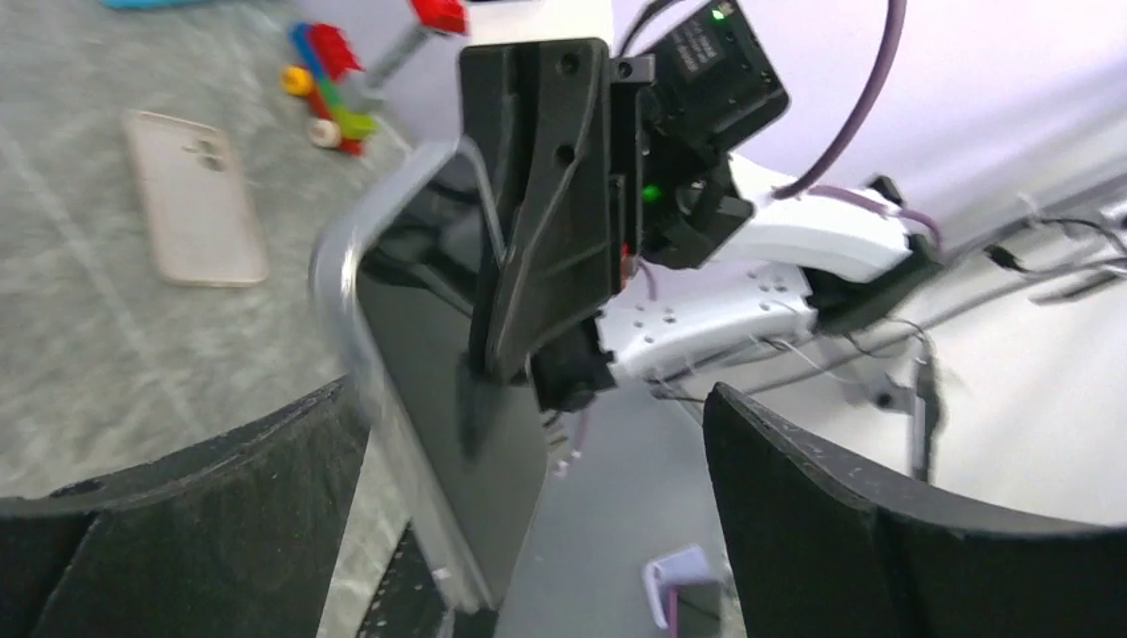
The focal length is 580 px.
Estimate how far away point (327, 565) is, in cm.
11.8
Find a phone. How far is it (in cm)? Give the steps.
Pixel: (205, 235)
Opposite edges: (145, 208), (245, 186)
Span in the image = sqrt((245 - 145)^2 + (208 - 186)^2) = 102 px
Real span: about 8.4 cm
Distance from the camera = focal length * real span / span in the image = 580 * 8.4 / 102 = 47.8 cm
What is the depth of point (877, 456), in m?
1.175
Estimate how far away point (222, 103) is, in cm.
52.4
